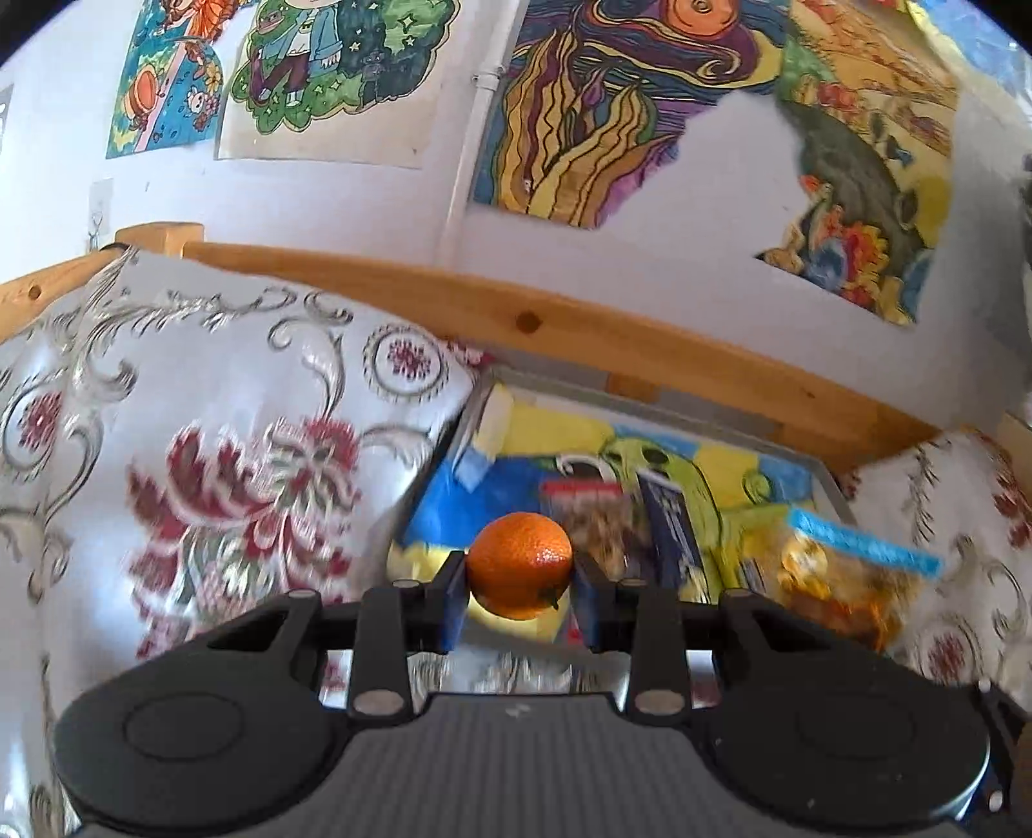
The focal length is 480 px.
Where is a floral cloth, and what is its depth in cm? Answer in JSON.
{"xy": [192, 452], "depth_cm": 22.8}
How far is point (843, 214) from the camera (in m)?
0.39
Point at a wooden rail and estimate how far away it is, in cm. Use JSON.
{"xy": [646, 340], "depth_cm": 40.8}
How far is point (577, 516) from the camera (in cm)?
32.3
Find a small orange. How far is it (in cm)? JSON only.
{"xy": [521, 565], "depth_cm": 13.6}
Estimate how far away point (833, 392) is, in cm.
40.9
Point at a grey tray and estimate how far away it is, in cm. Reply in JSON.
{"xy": [650, 412], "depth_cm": 43.2}
